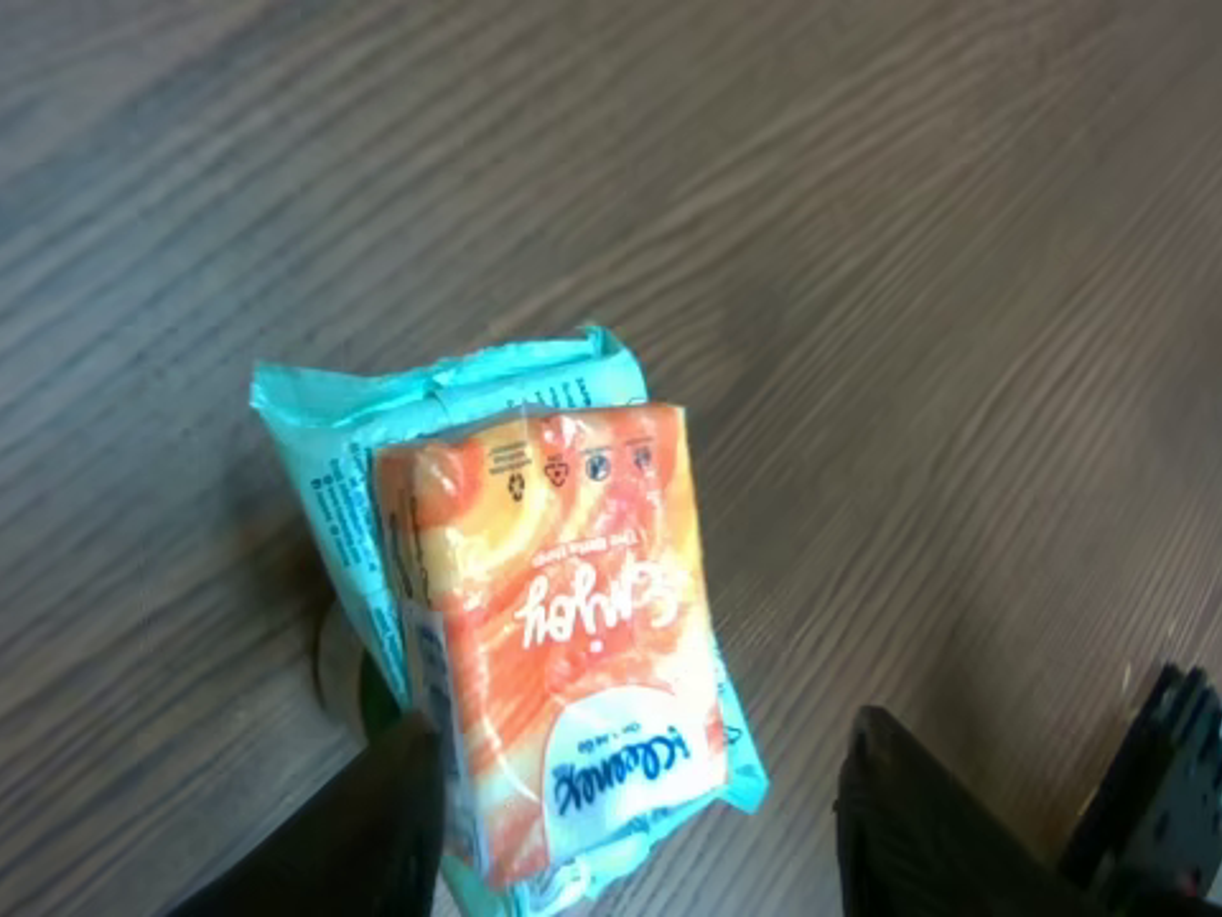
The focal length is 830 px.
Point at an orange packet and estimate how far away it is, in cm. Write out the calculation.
Pixel: (538, 508)
Opposite edges: (522, 416), (591, 846)
Apparent span = √((591 - 522)² + (846 - 416)²) = 436 px
Actual span ≈ 7.4 cm
Distance = focal length · actual span / apparent span = 830 · 7.4 / 436 = 14.1 cm
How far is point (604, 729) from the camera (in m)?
0.142
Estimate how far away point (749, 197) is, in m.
0.339
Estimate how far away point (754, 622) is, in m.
0.324
